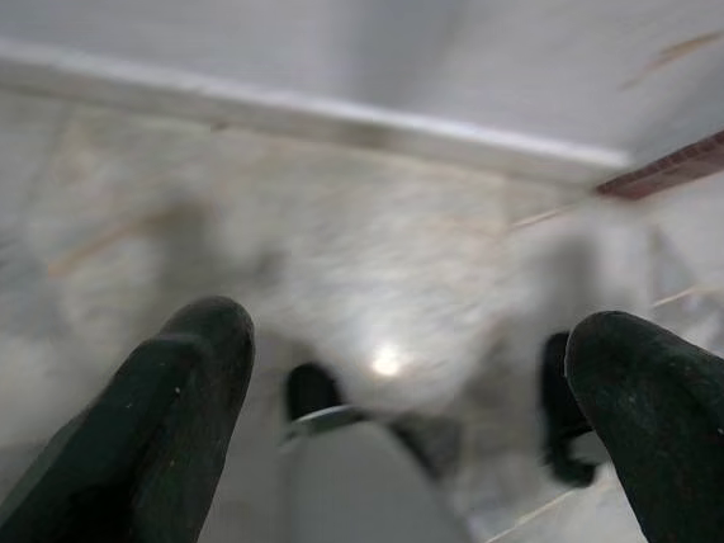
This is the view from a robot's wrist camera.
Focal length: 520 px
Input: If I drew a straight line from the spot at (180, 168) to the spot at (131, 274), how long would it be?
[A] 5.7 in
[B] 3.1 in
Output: [A] 5.7 in
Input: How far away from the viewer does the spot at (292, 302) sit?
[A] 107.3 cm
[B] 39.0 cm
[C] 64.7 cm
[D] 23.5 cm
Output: [C] 64.7 cm
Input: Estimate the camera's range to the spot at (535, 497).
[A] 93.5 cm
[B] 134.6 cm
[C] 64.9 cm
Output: [C] 64.9 cm
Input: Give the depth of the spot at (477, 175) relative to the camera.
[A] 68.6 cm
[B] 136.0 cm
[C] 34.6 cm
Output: [A] 68.6 cm
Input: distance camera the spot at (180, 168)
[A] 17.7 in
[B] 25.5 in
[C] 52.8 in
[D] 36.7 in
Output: [B] 25.5 in
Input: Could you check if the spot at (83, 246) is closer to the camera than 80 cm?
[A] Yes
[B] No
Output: [A] Yes
